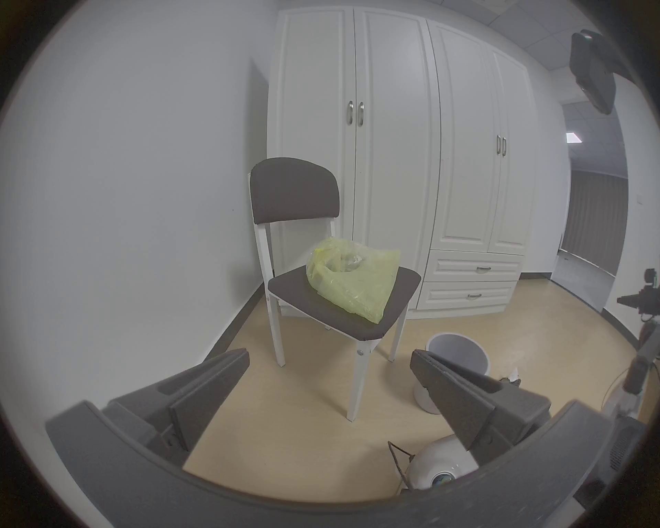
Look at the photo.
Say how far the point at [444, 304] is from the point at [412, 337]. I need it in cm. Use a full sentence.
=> The vector from the point at [444, 304] to the point at [412, 337] has a length of 29.9 centimeters.
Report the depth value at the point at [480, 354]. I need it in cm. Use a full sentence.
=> From where the picture was taken, the point at [480, 354] is about 45.3 centimeters away.
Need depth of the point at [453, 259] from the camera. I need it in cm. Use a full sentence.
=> From the lens, the point at [453, 259] is about 84.1 centimeters away.
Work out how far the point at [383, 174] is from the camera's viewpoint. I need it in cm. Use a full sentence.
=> The point at [383, 174] has a depth from the camera of 71.6 centimeters.
